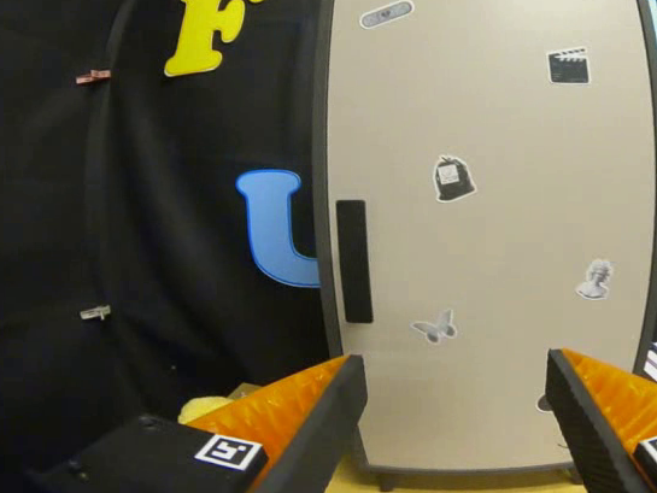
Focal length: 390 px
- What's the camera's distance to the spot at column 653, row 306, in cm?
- 32.5 cm
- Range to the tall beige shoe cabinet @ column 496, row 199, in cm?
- 35.9 cm
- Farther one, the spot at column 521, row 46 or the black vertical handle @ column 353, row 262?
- the black vertical handle @ column 353, row 262
